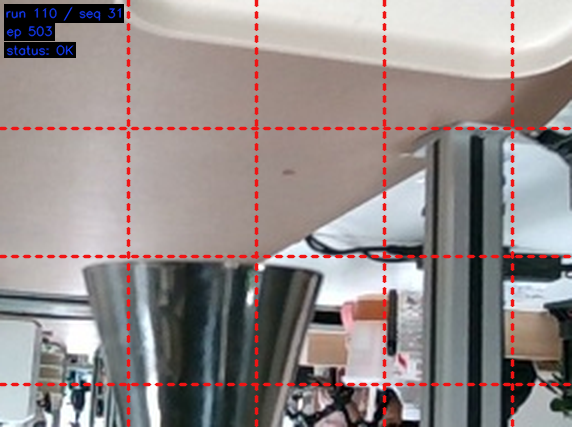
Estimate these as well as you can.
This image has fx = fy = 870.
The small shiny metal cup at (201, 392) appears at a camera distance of 14cm.
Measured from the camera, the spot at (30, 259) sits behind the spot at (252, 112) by 71cm.
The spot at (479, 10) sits 41cm from the camera.
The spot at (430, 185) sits 58cm from the camera.
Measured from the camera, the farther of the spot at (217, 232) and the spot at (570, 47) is the spot at (217, 232).
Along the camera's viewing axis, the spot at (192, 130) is 61cm out.
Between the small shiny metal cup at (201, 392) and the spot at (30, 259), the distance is 120cm.
